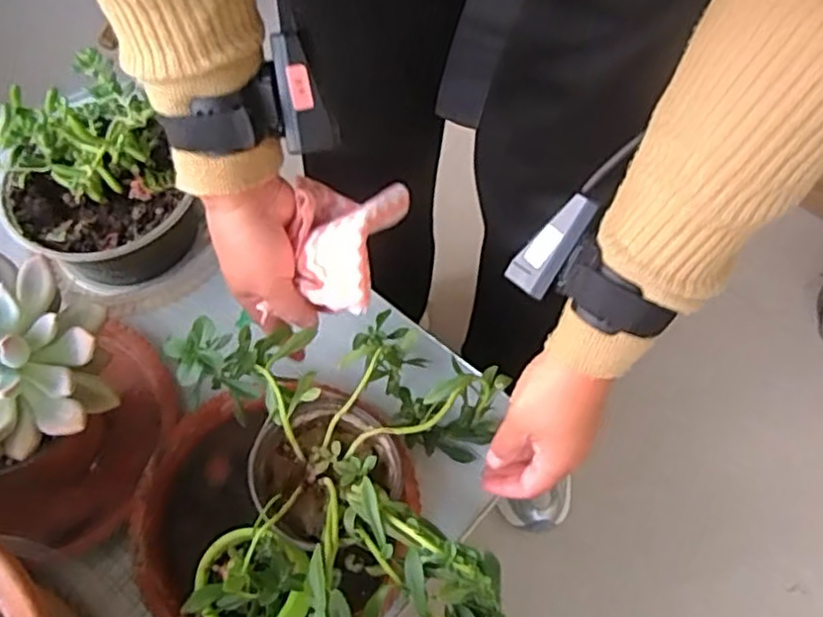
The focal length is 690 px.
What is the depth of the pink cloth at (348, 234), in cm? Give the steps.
Endpoints: (402, 185), (313, 306)
Real size ≈ 10.2 cm
Apparent size = √((402 - 313)² + (306 - 185)²) = 150 px
Distance = focal length × real size / apparent size = 690 × 10.2 / 150 = 46.9 cm
